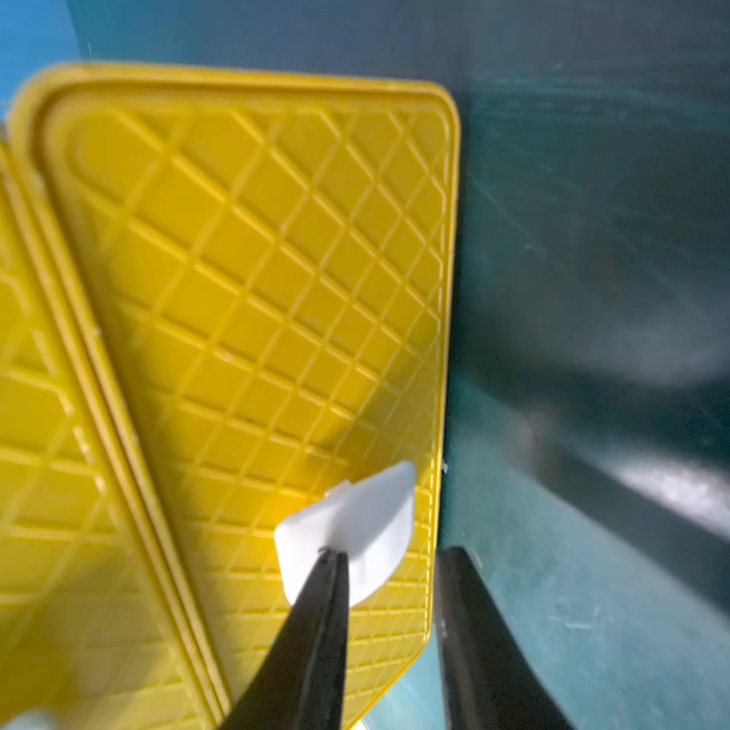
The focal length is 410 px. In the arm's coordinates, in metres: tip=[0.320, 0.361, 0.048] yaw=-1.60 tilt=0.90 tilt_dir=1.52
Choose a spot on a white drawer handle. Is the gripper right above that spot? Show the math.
White drawer handle: at (358, 517)
Going straight down, the gripper lands at: (501, 504)
Error right in the picture ≈ -0.009 m
Error up in the picture ≈ 0.015 m, ignoring height (the point only appears below the landing spot because of the viewpoint)
Picture right, in the arm's axes = (cos(yaw), sin(yaw)) = (cos(-1.60), sin(-1.60)) = (-0.029, -1.000)
Picture up, in the arm's axes = (-sin(yaw), cos(yaw)) = (1.000, -0.029)
Move = error right * picture right + error up * picture up = -0.009 * (-0.029, -1.000) + 0.015 * (1.000, -0.029) = (0.015, 0.009) m
New position = tip + move = (0.320, 0.361) + (0.015, 0.009) = (0.335, 0.370) m
Length of the move = sqrt(0.015^2 + 0.009^2) = 0.017 m
Lined up (within 0.02 m)? 0.017 < 0.02, so yes
